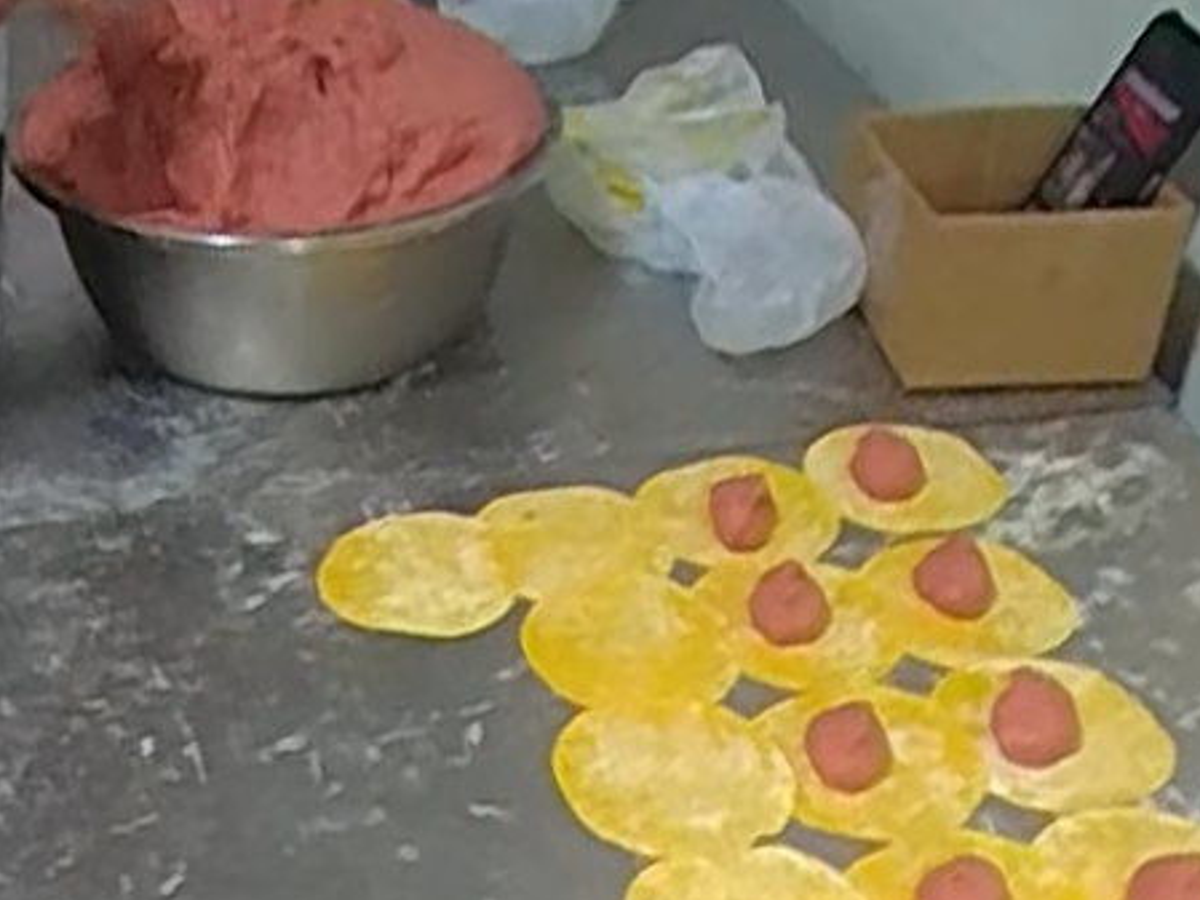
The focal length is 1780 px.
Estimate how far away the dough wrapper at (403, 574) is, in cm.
79.9
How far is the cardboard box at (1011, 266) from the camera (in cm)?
94.4
